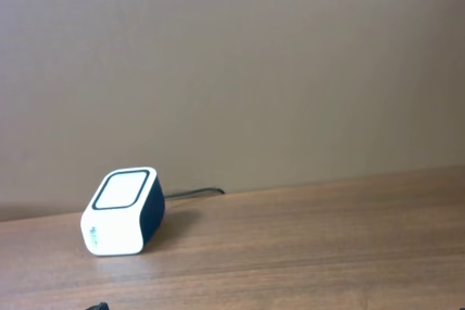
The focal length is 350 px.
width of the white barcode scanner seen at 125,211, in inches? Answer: 4.3
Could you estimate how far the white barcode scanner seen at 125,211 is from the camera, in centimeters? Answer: 48.2
